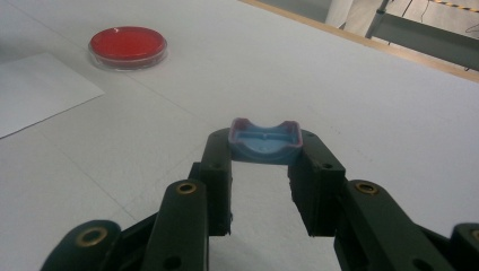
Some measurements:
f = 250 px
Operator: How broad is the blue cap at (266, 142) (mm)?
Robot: 12 mm wide.
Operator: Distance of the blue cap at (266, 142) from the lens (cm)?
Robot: Looks like 8 cm.
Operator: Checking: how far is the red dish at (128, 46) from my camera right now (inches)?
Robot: I'd estimate 10 in.
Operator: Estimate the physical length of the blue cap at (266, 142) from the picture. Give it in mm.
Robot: around 24 mm
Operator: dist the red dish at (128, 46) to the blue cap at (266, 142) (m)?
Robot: Estimated: 0.24 m.
